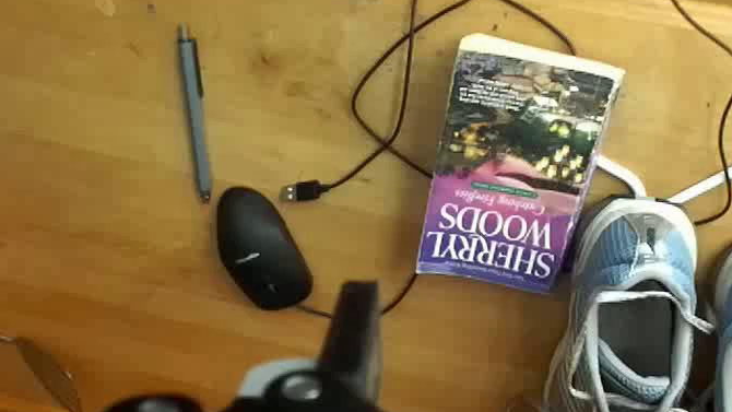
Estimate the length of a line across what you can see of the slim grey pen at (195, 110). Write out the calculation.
Real size: about 13.7 cm
Endpoints: (184, 25), (208, 200)
Size in the image = sqrt((208 - 184)^2 + (200 - 25)^2) = 177 px
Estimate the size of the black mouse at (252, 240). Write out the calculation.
Real size: about 10.5 cm
Endpoints: (226, 191), (288, 307)
Size in the image = sqrt((288 - 226)^2 + (307 - 191)^2) = 132 px
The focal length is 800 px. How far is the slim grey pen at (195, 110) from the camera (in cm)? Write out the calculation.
Depth = focal length * real size / size in the image = 800 * 13.7 / 177 = 61.9 cm
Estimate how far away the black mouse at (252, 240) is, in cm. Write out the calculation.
Depth = focal length * real size / size in the image = 800 * 10.5 / 132 = 63.6 cm
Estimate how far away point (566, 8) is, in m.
0.536
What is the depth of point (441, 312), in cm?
64.9
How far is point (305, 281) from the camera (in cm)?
64.3
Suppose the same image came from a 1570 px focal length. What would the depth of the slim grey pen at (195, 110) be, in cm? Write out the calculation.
Depth = focal length * real size / size in the image = 1570 * 13.7 / 177 = 121.5 cm
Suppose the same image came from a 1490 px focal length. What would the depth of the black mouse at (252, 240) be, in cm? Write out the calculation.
Depth = focal length * real size / size in the image = 1490 * 10.5 / 132 = 118.5 cm
